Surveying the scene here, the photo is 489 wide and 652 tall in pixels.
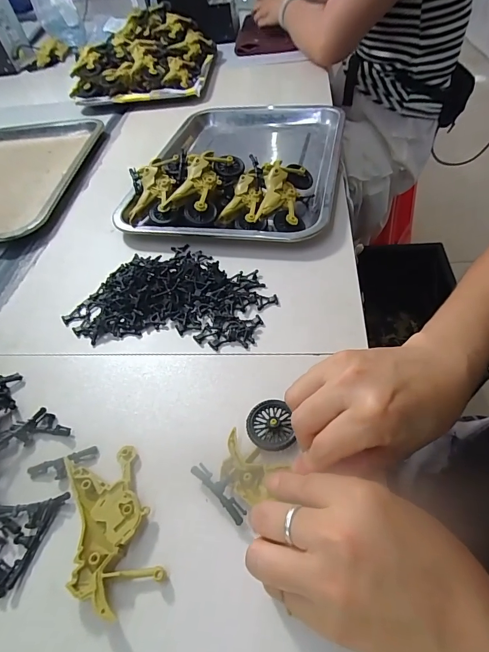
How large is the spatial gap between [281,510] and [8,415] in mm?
246

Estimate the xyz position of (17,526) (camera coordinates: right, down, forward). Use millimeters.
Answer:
(-150, 134, 244)

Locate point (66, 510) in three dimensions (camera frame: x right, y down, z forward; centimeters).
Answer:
(-12.2, 12.7, 25.0)

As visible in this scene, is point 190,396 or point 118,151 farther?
point 118,151

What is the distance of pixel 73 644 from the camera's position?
0.660 ft

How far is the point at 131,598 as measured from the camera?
0.690 feet

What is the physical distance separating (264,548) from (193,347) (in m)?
0.19

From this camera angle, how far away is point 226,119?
64.2 centimetres

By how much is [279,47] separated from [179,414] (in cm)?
98.1

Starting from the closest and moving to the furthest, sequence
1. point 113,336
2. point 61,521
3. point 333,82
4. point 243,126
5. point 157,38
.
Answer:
point 61,521 < point 113,336 < point 243,126 < point 157,38 < point 333,82

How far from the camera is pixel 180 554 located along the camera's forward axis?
223 mm

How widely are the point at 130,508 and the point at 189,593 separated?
6.2 centimetres

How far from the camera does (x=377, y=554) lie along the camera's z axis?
0.15 metres

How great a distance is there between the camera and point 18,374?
0.33 metres

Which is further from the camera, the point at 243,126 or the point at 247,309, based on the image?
the point at 243,126

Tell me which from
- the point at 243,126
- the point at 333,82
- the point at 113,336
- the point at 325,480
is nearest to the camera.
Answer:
the point at 325,480

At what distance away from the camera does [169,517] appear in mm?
238

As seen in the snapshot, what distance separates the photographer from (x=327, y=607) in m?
0.15

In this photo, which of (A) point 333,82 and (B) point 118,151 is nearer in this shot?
(B) point 118,151

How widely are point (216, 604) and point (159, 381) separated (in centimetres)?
16.6

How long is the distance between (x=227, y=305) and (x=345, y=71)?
0.91 metres

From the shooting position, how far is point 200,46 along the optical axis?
0.84m

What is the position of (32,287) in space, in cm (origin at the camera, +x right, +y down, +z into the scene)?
(-23.8, -4.2, 41.8)
